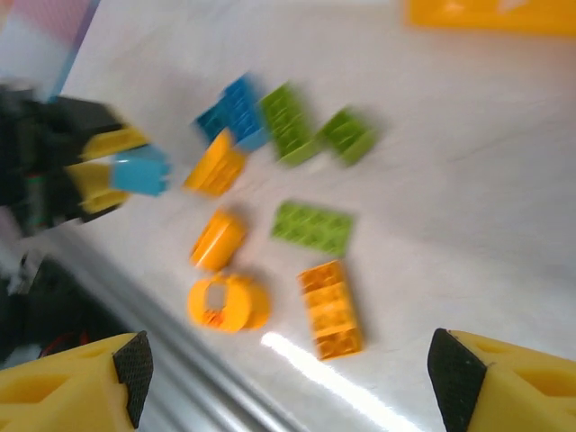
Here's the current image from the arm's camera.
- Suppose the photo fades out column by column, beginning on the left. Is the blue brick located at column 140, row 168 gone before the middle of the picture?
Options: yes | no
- yes
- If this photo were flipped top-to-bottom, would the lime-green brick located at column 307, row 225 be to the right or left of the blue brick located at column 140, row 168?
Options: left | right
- right
